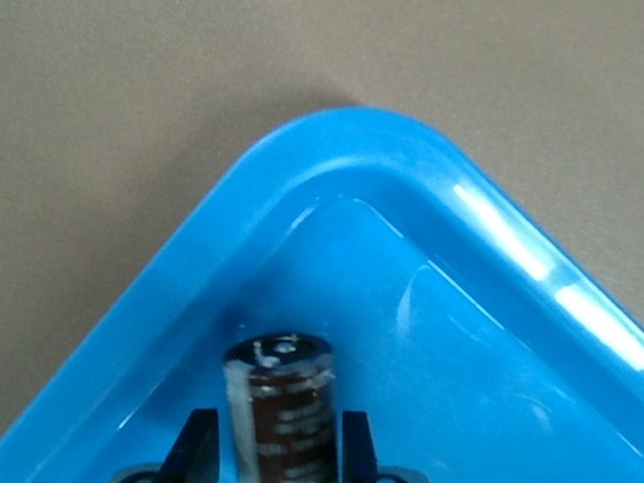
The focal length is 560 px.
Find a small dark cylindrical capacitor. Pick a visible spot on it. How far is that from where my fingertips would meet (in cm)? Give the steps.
Where the fingertips would meet: at (278, 461), depth ≈ 16.4 cm
Small dark cylindrical capacitor: at (282, 373), depth ≈ 13.9 cm
Forward = object depth − fingertip depth = 13.9 − 16.4 = -2.5 cm
Right of the fingertips ≈ 0.3 cm
Down from the fingertips ≈ -3.2 cm
Straight-line distance = √(forward² + right² + down²) = √((-2.5)² + 0.3² + (-3.2)²) = 4.1 cm
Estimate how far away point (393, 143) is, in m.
0.124
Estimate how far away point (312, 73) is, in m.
0.153
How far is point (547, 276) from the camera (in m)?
0.130
